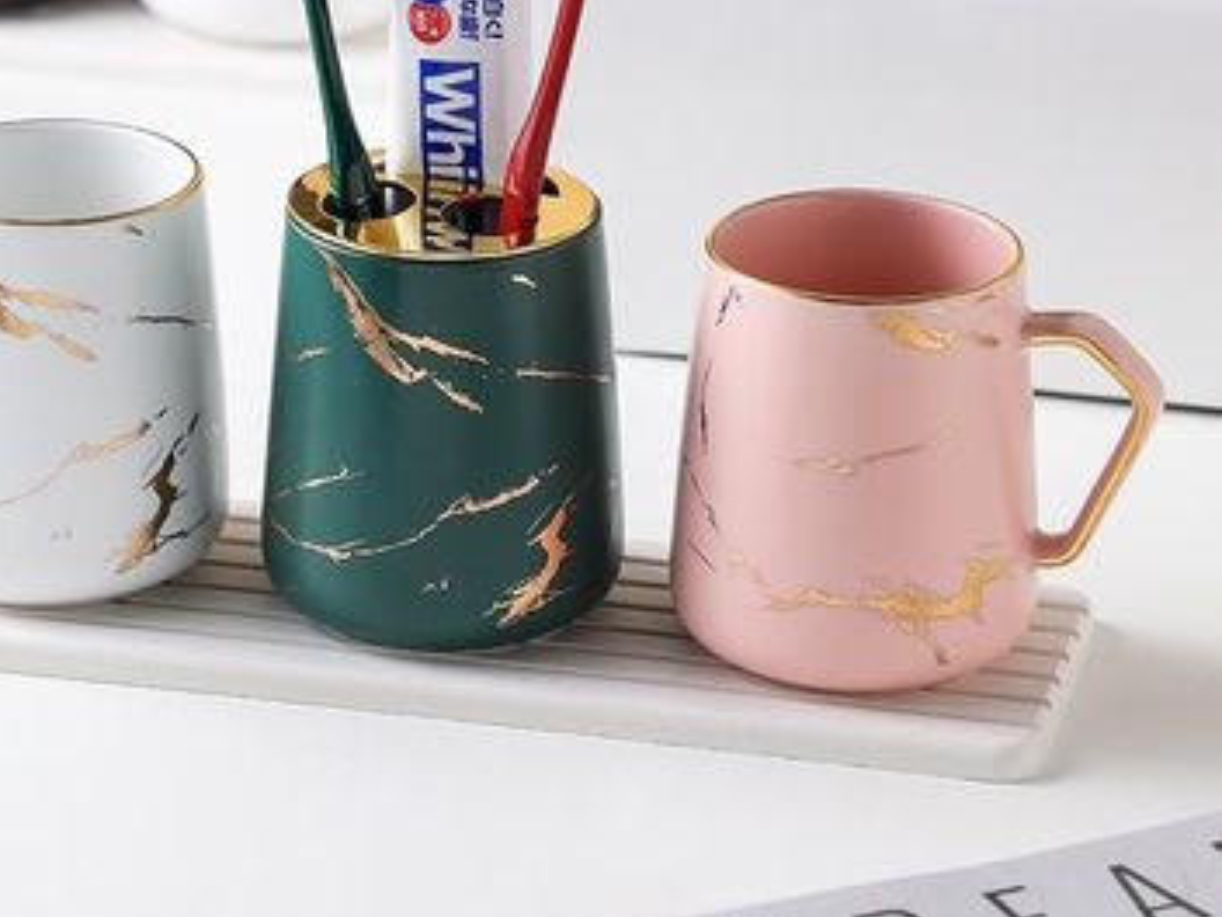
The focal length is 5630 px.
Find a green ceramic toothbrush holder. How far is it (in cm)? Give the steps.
Position in the image: (442, 425)
Opposite edges: (400, 192), (446, 647)
Size in pixels = sqrt((446 - 400)^2 + (647 - 192)^2) = 457 px
Real size: about 11.4 cm
Depth = focal length * real size / size in pixels = 5630 * 11.4 / 457 = 140.4 cm
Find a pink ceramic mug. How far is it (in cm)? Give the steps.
Position in the image: (873, 442)
Opposite edges: (841, 689), (904, 196)
Size in pixels = sqrt((904 - 841)^2 + (689 - 196)^2) = 497 px
Real size: about 12.2 cm
Depth = focal length * real size / size in pixels = 5630 * 12.2 / 497 = 138.2 cm
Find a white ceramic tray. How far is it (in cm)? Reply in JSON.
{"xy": [505, 686], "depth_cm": 141.4}
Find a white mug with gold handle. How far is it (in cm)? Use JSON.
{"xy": [32, 359], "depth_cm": 141.3}
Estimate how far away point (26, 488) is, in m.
1.42
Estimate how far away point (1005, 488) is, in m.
1.39
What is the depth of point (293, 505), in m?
1.42
